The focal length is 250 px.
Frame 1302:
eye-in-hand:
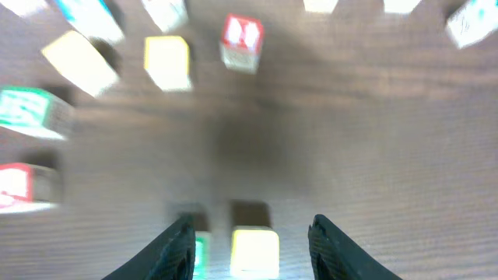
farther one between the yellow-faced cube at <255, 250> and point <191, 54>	point <191, 54>
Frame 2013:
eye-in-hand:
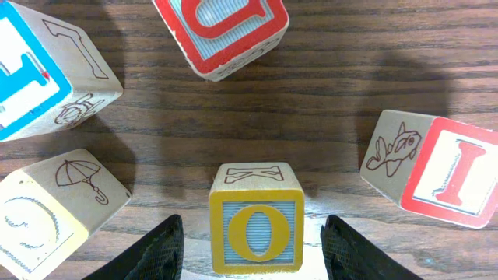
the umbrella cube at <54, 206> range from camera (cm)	7.8
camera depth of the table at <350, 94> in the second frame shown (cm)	10.1
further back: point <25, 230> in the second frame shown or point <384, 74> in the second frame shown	point <384, 74> in the second frame shown
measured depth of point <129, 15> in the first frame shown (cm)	24.7
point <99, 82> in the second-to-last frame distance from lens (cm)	22.0
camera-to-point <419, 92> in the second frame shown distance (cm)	10.0
